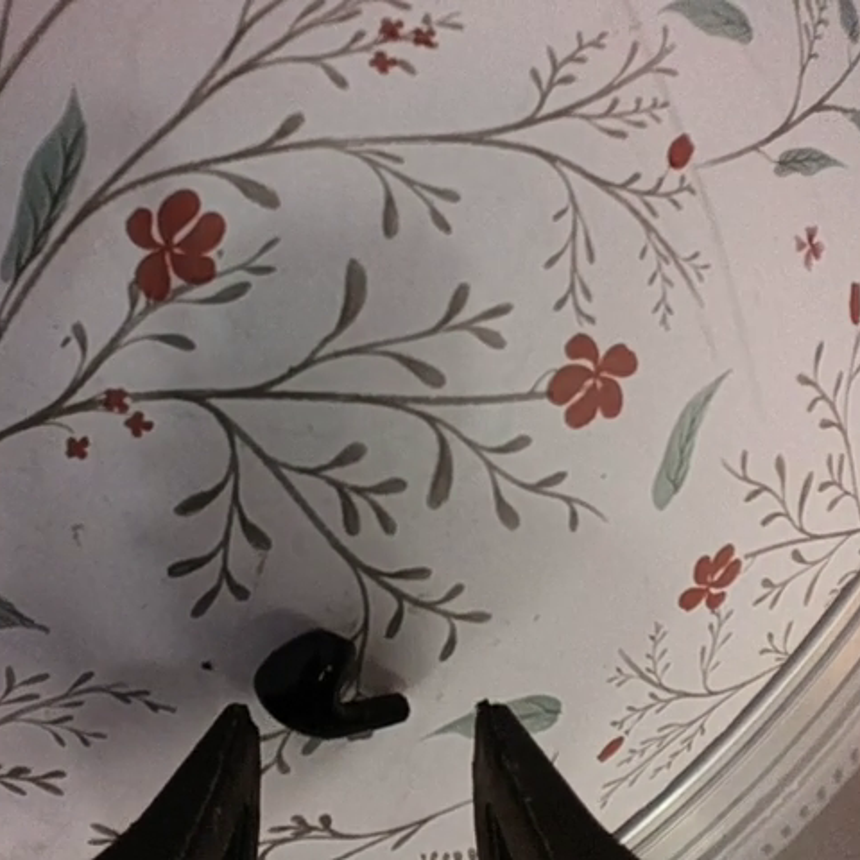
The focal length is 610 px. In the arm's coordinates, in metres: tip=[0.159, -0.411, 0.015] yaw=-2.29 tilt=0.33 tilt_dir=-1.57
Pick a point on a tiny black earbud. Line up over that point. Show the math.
Tiny black earbud: pixel (301, 681)
Where the gripper would land: (351, 688)
Offset right in the image ≈ -0.010 m
Offset up in the image ≈ 0.003 m
Image right, in the arm's axes = (cos(yaw), sin(yaw)) = (cos(-2.29), sin(-2.29)) = (-0.659, -0.752)
Image up, in the arm's axes = (-sin(yaw), cos(yaw)) = (0.752, -0.659)
Move = offset right · image right + offset up · image up = -0.010 · (-0.659, -0.752) + 0.003 · (0.752, -0.659) = (0.009, 0.006) m
Target = tip + move = (0.159, -0.411) + (0.009, 0.006) = (0.168, -0.405) m
Distance to move = √(0.009² + 0.006²) = 0.011 m
Lined up to begin with (within 0.02 m)? 0.011 < 0.02, so yes
